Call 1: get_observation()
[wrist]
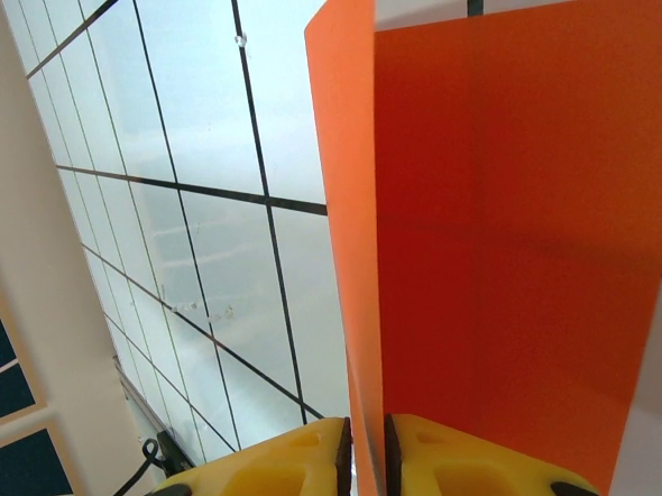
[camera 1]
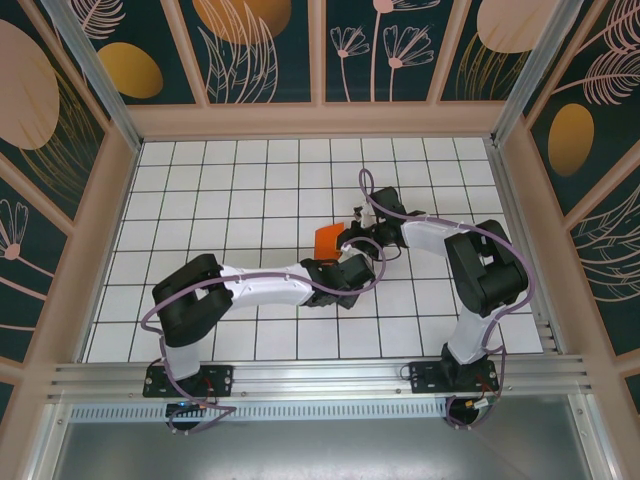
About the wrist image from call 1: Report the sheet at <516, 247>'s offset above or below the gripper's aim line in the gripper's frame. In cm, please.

up 3.3

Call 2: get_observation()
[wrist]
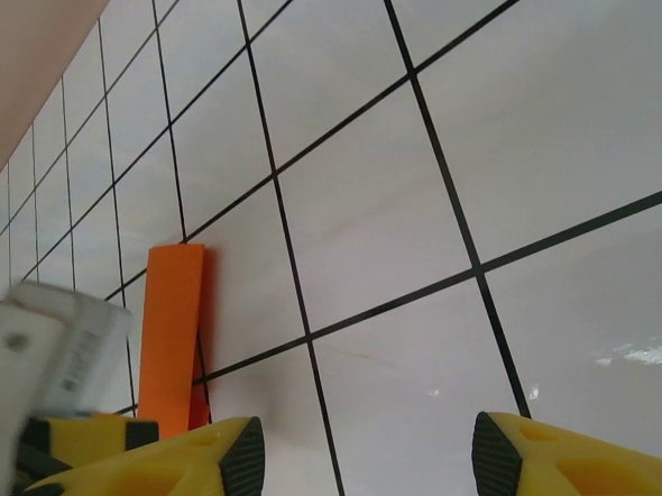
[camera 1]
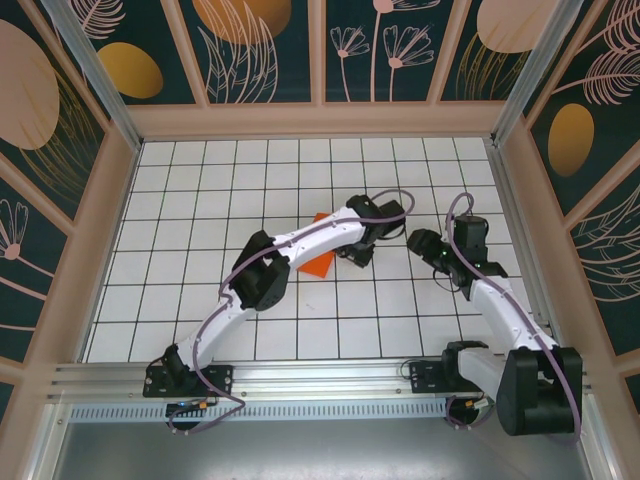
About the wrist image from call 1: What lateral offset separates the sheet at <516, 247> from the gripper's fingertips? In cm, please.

right 3.4

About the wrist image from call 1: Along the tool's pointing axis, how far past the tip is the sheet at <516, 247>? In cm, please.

2.5

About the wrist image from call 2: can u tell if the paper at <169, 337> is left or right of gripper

left

